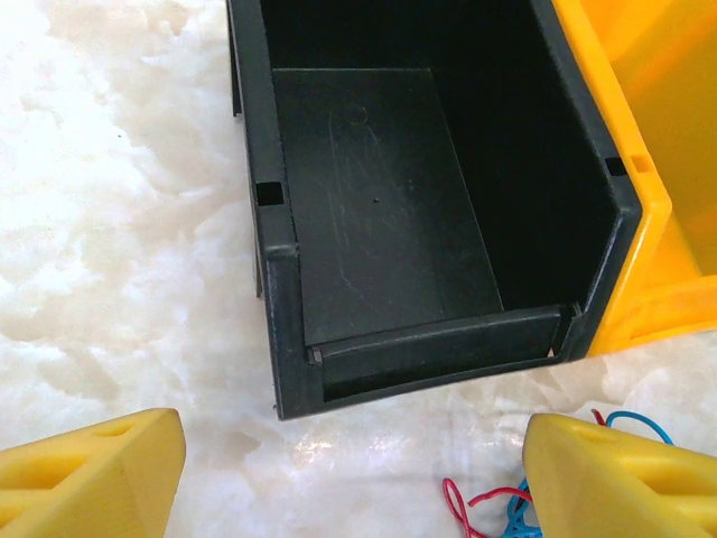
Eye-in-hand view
Between pixel (86, 99) and pixel (653, 130), how much farther out is the latter? (Unit: centimetres) Round it.
5 cm
Depth estimate for the black bin at (381, 213), please. (Unit: centimetres) Round it.
21 cm
How much distance separates the camera from pixel (58, 19)? (Unit: centimetres) Round it.
21 cm
Quick one: depth of pixel (70, 399)? (Unit: centimetres) Round it.
16 cm
Camera distance of pixel (536, 188)? (Unit: centimetres) Round it.
17 cm
Find the distance between the black bin at (381, 213) and pixel (254, 377). (Unit: centimetres) Round it.
9 cm
what depth is pixel (20, 390) at
(Unit: centimetres) Round it.
16 cm
Could you work out the distance between pixel (20, 390) and pixel (653, 130)? (Unit: centimetres) Round it.
33 cm
